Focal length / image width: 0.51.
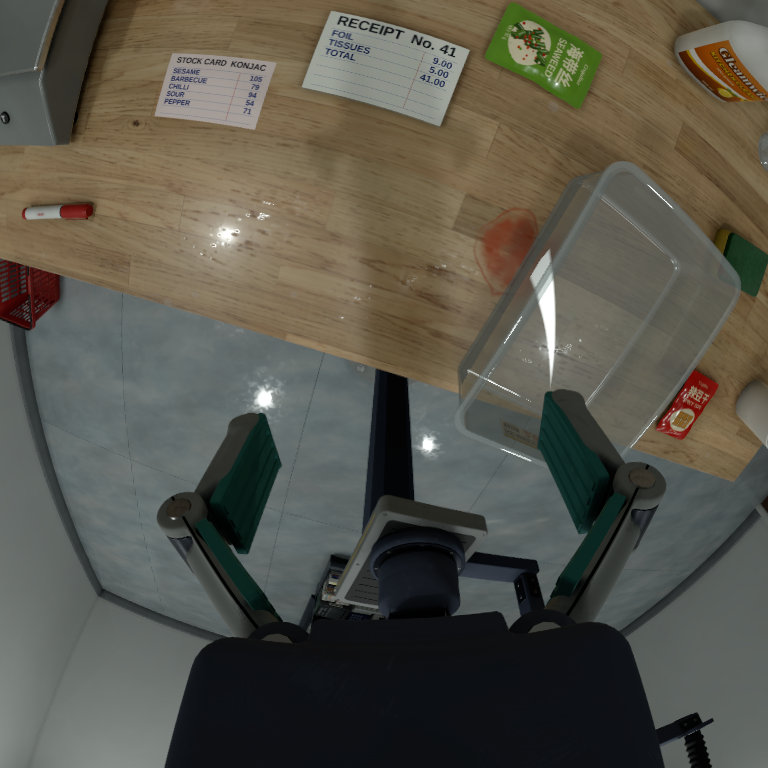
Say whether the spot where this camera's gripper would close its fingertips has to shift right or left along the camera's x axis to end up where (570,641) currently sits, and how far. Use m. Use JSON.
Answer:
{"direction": "right", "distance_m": 0.019}

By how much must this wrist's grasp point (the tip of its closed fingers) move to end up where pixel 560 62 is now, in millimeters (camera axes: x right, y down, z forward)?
(166, -333, 128)

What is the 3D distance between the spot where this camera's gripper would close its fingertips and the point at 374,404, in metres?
0.919

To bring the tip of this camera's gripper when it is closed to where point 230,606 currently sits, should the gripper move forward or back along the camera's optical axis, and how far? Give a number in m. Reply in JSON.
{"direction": "back", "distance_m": 0.063}

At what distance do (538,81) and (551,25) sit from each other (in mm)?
72

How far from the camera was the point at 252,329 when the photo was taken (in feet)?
1.422

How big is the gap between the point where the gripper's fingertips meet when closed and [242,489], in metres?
0.059

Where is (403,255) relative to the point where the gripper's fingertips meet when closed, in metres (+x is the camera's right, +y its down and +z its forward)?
(0.012, -0.149, 0.254)

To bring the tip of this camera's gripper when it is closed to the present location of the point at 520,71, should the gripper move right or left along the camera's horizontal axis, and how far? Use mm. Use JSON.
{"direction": "right", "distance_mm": 125}

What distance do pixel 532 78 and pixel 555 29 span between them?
0.070m

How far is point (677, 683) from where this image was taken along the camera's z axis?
1.967 meters

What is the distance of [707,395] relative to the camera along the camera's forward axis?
45.0cm

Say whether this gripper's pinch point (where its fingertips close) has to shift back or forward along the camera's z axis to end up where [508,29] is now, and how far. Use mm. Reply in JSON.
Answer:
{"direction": "forward", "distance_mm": 119}

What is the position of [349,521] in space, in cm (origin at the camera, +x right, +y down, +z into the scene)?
(-17.9, 71.4, 193.4)

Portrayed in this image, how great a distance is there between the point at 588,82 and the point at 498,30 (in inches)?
4.14

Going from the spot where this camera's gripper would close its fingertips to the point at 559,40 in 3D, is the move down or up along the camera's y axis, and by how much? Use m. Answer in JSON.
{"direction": "up", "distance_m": 0.357}

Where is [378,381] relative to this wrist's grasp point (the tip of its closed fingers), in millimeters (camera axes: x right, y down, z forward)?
(-24, -23, 978)

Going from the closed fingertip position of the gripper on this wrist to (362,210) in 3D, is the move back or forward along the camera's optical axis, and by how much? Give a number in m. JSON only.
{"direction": "forward", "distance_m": 0.231}

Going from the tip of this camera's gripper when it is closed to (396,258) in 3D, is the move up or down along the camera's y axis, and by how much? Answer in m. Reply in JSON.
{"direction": "up", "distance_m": 0.146}

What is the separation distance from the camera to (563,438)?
0.109 m
